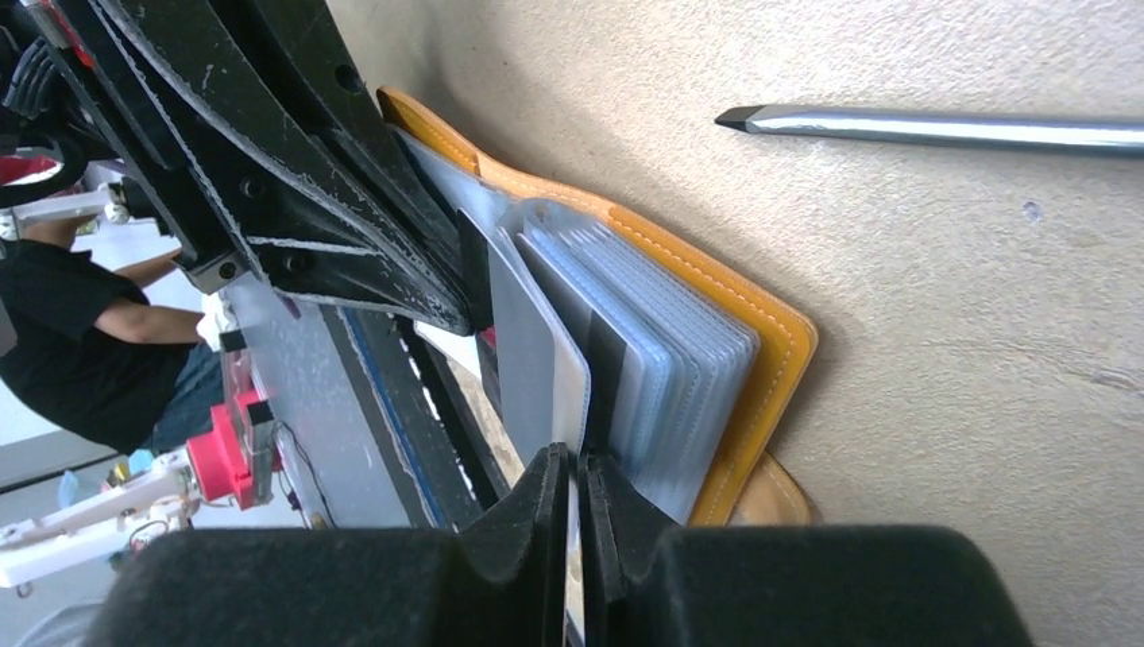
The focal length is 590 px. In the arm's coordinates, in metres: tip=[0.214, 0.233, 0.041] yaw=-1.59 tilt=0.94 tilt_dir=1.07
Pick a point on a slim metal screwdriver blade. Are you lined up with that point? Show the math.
Slim metal screwdriver blade: at (899, 127)
Going straight down, the gripper lands at: (575, 435)
Gap right in the image ≈ 0.053 m
Gap up in the image ≈ 0.077 m
Image right, in the arm's axes = (cos(yaw), sin(yaw)) = (cos(-1.59), sin(-1.59)) = (-0.019, -1.000)
Image up, in the arm's axes = (-sin(yaw), cos(yaw)) = (1.000, -0.019)
Move = gap right × image right + gap up × image up = 0.053 × (-0.019, -1.000) + 0.077 × (1.000, -0.019) = (0.076, -0.054) m
Target = tip + move = (0.214, 0.233) + (0.076, -0.054) = (0.290, 0.179) m
Length of the move = √(0.076² + (-0.054)²) = 0.093 m
Lined up (within 0.02 m)? 0.093 ≥ 0.02, so no
